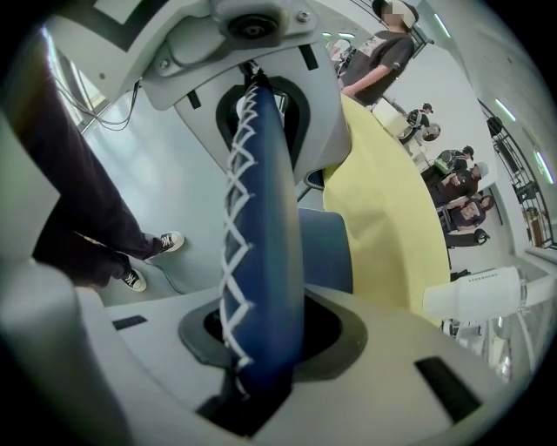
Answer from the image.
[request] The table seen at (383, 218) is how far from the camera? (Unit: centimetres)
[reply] Roughly 25 cm
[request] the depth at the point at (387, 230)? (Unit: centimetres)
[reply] Roughly 24 cm
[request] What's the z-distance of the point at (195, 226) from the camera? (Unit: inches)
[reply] Roughly 32 in
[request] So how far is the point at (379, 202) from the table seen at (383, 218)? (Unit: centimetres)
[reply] Roughly 4 cm
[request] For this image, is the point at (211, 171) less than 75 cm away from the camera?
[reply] No
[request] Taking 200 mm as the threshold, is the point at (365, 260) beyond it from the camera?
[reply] Yes
